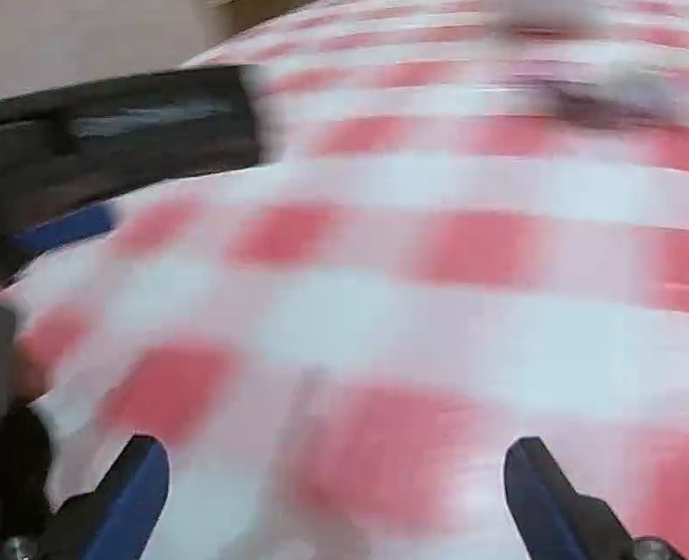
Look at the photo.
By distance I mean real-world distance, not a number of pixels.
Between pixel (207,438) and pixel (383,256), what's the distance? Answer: 4.6 inches
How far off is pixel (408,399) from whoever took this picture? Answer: 7.5 inches
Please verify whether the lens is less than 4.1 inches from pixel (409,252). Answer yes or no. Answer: No
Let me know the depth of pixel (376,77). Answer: 17.4 inches
